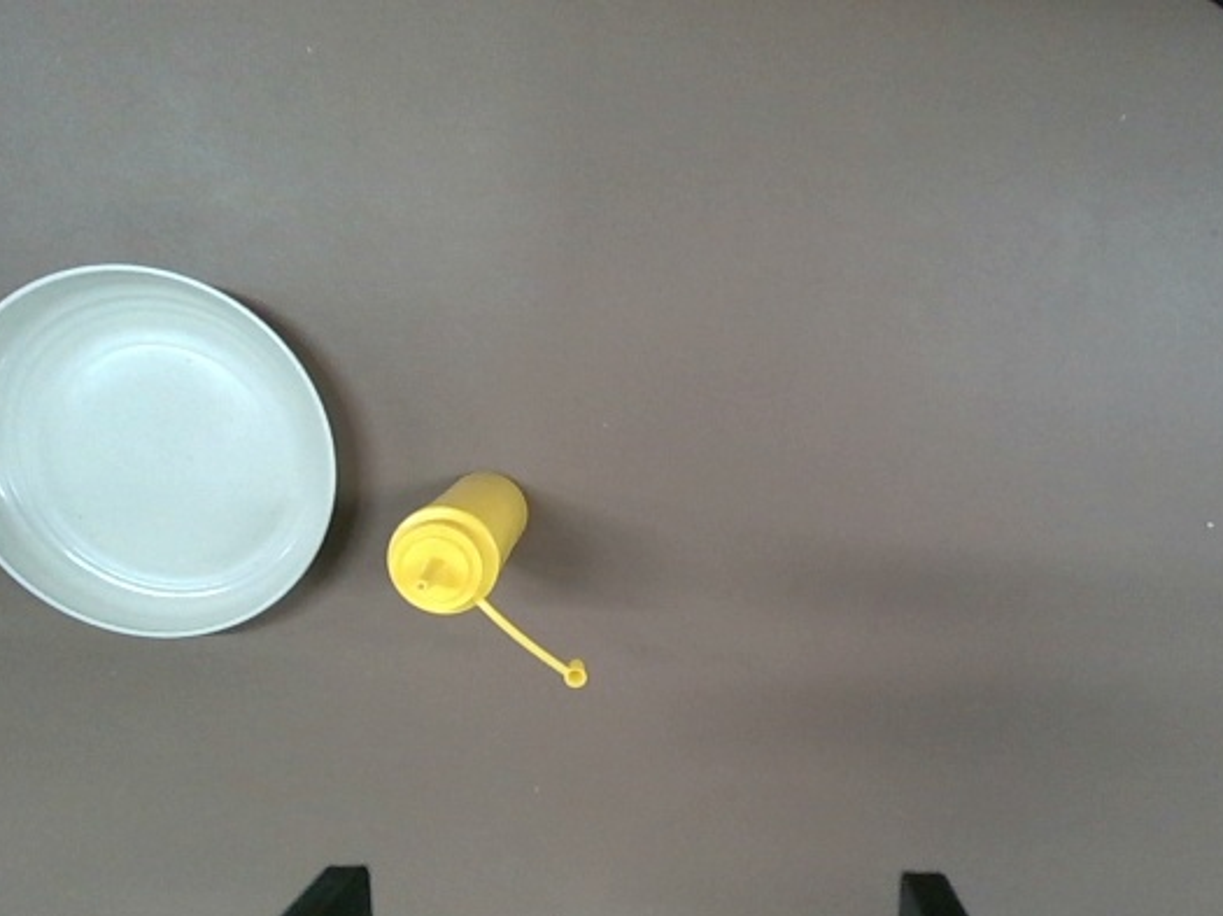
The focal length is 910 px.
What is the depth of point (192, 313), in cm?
47.2
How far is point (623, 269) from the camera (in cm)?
49.8
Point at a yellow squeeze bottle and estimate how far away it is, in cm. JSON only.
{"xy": [450, 548], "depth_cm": 37.6}
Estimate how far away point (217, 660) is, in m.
0.531
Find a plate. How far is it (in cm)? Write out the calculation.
Position in the image: (145, 448)
Edge pixels: (143, 269), (143, 635)
Apparent span = 635 - 269 = 366 px
Physical span ~ 19.7 cm
Depth = focal length * physical span / apparent span = 910 * 19.7 / 366 = 49.0 cm
